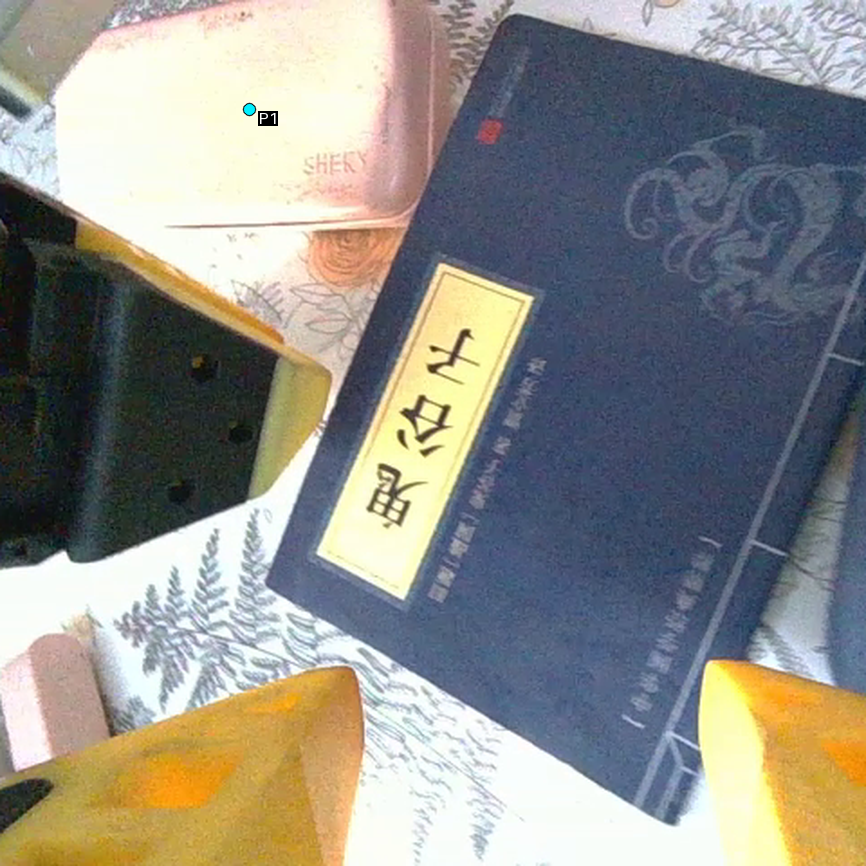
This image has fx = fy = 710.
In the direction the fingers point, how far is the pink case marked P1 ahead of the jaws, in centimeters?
17.9

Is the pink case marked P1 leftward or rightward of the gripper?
left

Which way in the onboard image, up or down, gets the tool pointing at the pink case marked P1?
up

